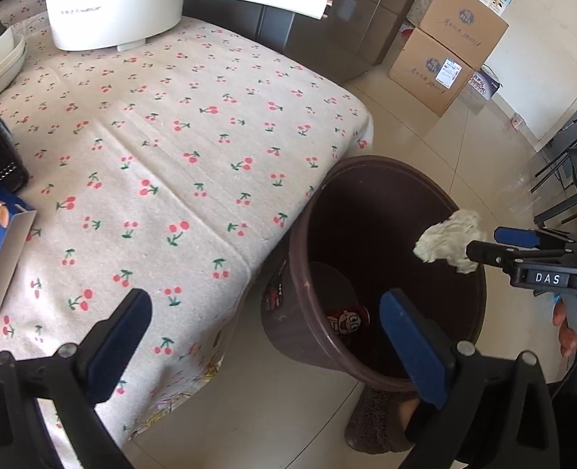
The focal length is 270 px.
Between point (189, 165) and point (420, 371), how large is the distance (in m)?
0.191

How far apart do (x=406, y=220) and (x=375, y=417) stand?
1.135 ft

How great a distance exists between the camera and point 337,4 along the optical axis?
15.92 inches

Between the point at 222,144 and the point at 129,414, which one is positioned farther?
the point at 222,144

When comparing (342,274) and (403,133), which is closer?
(342,274)

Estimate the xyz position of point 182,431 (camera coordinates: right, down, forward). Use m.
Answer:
(-0.165, 0.333, 0.338)

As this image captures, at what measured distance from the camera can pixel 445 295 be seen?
1.082 ft

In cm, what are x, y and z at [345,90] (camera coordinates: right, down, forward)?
(7.6, -18.3, 31.0)

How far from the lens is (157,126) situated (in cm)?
20.2

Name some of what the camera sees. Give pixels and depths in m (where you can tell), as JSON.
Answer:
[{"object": "dark brown trash bin", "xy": [308, 221], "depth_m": 0.230}, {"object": "red can", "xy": [348, 319]}, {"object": "cherry-print cloth", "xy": [152, 123], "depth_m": 0.201}]

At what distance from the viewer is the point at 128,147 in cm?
18.3

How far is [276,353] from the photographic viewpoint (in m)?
0.449

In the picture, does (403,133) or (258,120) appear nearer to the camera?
(258,120)

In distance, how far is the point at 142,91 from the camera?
218mm

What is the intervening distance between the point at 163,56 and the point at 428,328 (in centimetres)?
36.7

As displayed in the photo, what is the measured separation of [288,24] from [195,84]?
10.52 inches

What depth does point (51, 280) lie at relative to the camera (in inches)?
4.80

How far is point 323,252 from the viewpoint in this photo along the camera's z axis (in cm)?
49.9
